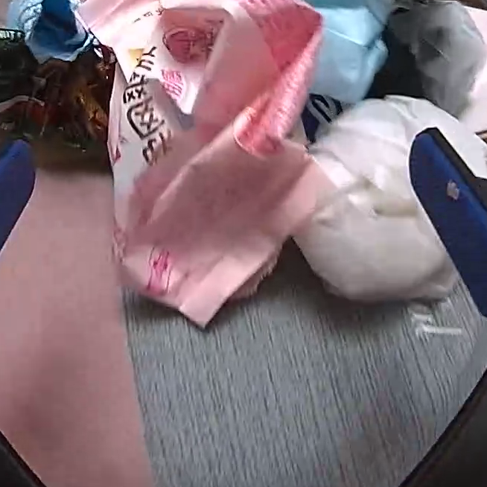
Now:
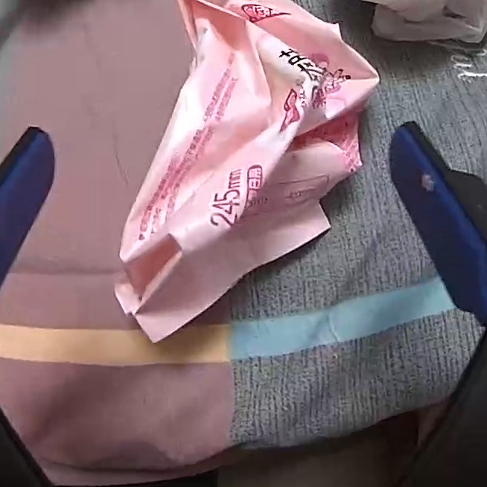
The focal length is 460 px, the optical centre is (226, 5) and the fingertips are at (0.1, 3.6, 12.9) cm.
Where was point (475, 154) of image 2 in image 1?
[428, 423]
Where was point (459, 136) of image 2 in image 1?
[412, 407]
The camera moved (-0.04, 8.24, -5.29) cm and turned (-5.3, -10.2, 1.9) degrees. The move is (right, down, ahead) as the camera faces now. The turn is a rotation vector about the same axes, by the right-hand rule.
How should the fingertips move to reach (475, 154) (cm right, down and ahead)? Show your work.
Same point in image 1: (428, 423)
Lens distortion: too large to triangulate
Depth by eye ≈ 16.1 cm
Right of the camera ≈ 10.2 cm
Down from the camera ≈ 6.1 cm
Offset = (right, down, depth) - fingertips = (10.2, 6.1, 16.1) - (0.1, 3.6, 12.9) = (10.1, 2.5, 3.2) cm
Would the fingertips close on that exact spot? no
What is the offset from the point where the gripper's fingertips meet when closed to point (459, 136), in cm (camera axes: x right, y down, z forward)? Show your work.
Same point in image 1: (412, 407)
Lens distortion: too large to triangulate
Depth by eye ≈ 16.7 cm
Right of the camera ≈ 9.7 cm
Down from the camera ≈ 5.4 cm
Offset = (right, down, depth) - fingertips = (9.7, 5.4, 16.7) - (0.1, 3.6, 12.9) = (9.6, 1.8, 3.8) cm
Would the fingertips close on that exact spot? no
